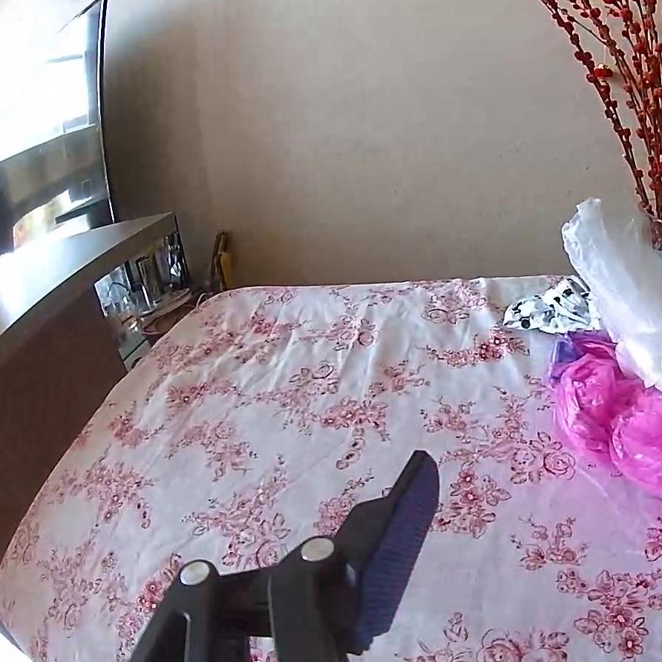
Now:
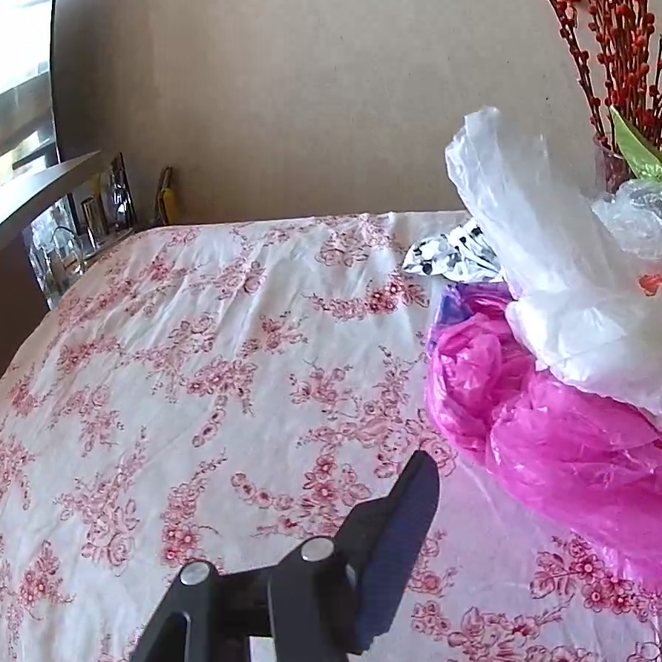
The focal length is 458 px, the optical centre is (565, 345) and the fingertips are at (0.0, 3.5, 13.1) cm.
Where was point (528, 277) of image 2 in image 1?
[631, 324]
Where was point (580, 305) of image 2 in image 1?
out of view
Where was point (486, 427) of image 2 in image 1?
[607, 434]
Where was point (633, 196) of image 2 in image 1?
out of view
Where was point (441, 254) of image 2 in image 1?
[537, 311]
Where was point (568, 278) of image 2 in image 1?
[659, 323]
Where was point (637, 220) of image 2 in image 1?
out of view
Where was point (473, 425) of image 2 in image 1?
[598, 432]
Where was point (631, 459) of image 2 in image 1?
out of view
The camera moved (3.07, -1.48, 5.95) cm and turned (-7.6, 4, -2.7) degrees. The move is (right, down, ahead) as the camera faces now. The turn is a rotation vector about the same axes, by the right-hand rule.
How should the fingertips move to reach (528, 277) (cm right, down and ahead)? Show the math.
Match in image 1: (631, 324)
Lens distortion: small
Without the rotation = (631, 324) rotated by (7.6, -4, 2.7) degrees = (602, 265)
Parallax in x = 602 - 528 = 74 px
Pixels from centre = 602 - 565 = 37 px
Depth = (focal length * move right - pixels from centre * move ahead) / parallax = (458 * 3.07 - 37 * 5.95) / 74 = (1406.06 - 220.15) / 74 = 1185.91 / 74 = 16.0 cm
Right of the camera = (x - centre x) * depth / focal length = (528 - 565) * 16.0 / 458 = -1.3 cm
Down from the camera = (y - centre y) * depth / focal length = (277 - 345) * 16.0 / 458 = -2.4 cm
From the fingertips = (right, down, depth) - fingertips = (-1.3, -2.4, 16.0) - (0.0, 3.5, 13.1) = (-1.3, -5.9, 2.9) cm
Between the fingers? no
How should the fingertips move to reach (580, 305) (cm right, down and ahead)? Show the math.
Match in image 1: out of view, so can't triangulate
Depth ≈ 14.8 cm
Right of the camera = (x - centre x) * depth / focal length = (580 - 565) * 14.8 / 458 = 0.5 cm
Down from the camera = (y - centre y) * depth / focal length = (305 - 345) * 14.8 / 458 = -1.3 cm
From the fingertips = (right, down, depth) - fingertips = (0.5, -1.3, 14.8) - (0.0, 3.5, 13.1) = (0.5, -4.8, 1.7) cm
Between the fingers? no
